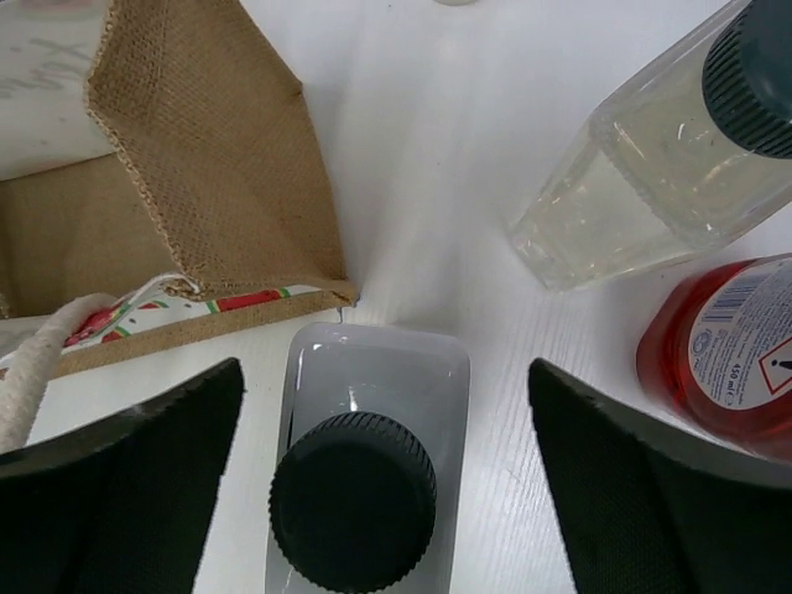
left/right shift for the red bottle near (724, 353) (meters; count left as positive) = -0.14
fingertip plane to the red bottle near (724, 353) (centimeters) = 3
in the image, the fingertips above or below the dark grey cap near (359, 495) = above
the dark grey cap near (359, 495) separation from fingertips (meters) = 0.06
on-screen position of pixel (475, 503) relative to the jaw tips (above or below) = below
